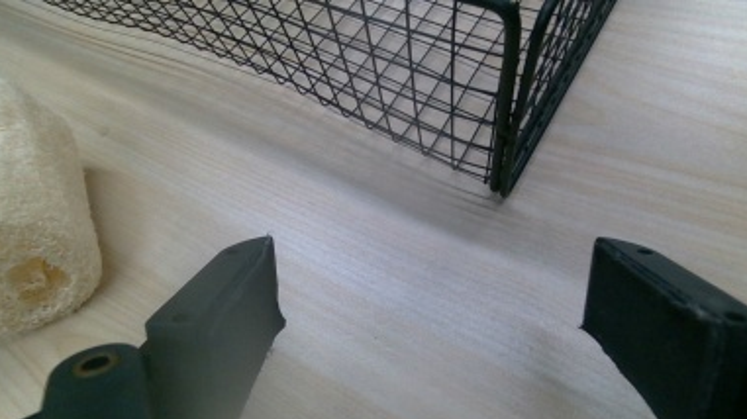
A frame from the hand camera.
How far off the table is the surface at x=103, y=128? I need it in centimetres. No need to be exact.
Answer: 0 centimetres
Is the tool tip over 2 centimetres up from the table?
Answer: Yep
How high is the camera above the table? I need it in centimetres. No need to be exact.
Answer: 14 centimetres
